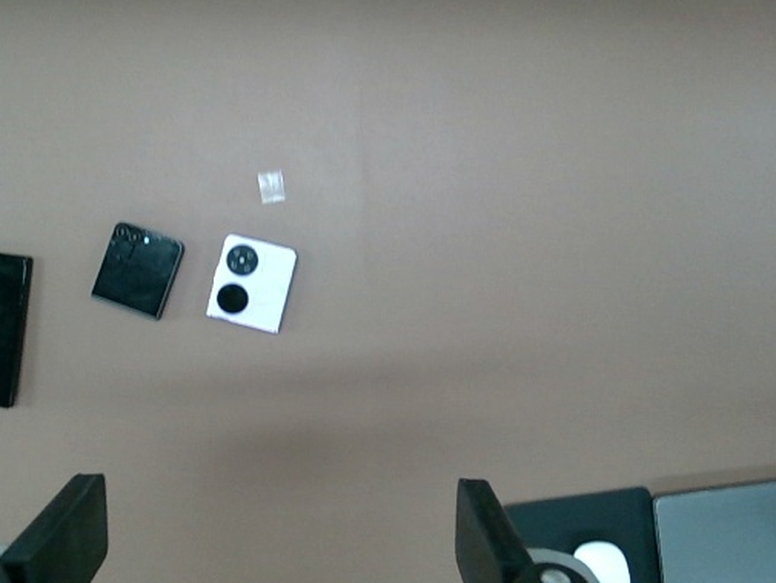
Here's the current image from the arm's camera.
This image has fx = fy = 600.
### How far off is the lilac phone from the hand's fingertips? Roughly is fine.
Around 440 mm

